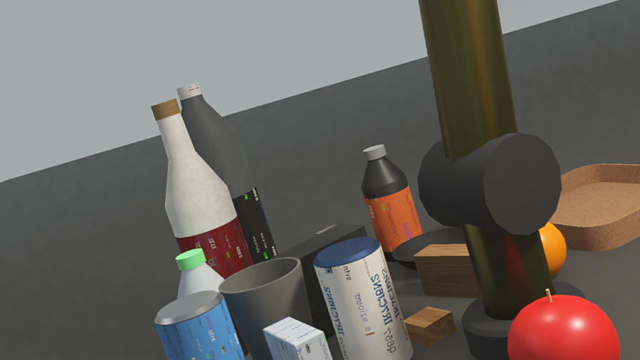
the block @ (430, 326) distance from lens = 72 cm
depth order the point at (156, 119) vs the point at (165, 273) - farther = the point at (165, 273)
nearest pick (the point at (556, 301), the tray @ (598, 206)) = the point at (556, 301)
